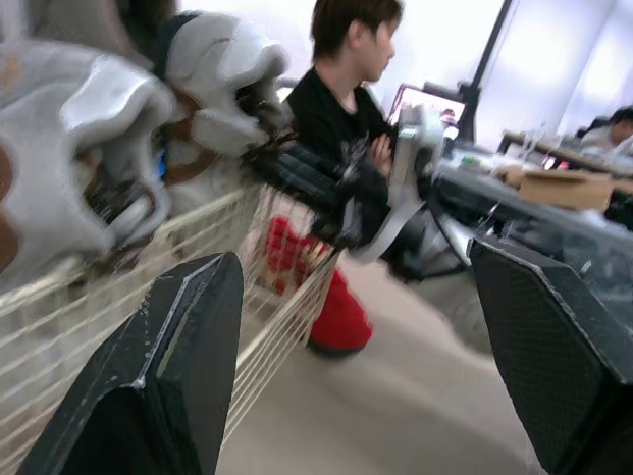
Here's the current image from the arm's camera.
Operator: How far from the camera would you say the point at (84, 34) is? I need it in cm. Digits only.
Robot: 20.7
Operator: Tell me the distance from the camera to the point at (360, 232). I need it in cm. Digits only.
Robot: 27.9
Operator: If I'm looking through this camera, how far away is the point at (128, 198)? I need it in cm. Digits only.
Robot: 16.0
Operator: distance from camera to the point at (576, 223)? I need it in cm. Digits only.
Robot: 104.0
Operator: Check if the point at (139, 156) is closer to camera than the point at (252, 413).
Robot: yes
